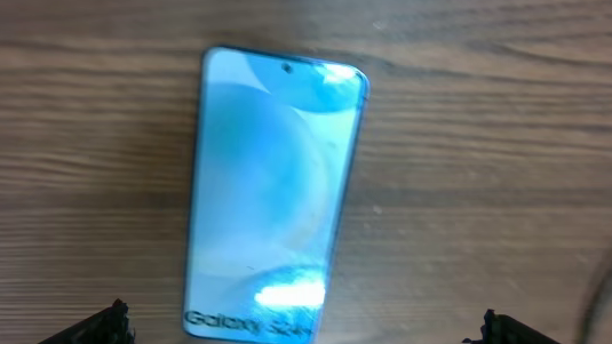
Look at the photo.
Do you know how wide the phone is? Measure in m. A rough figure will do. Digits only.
0.07

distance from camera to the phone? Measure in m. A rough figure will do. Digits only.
0.17

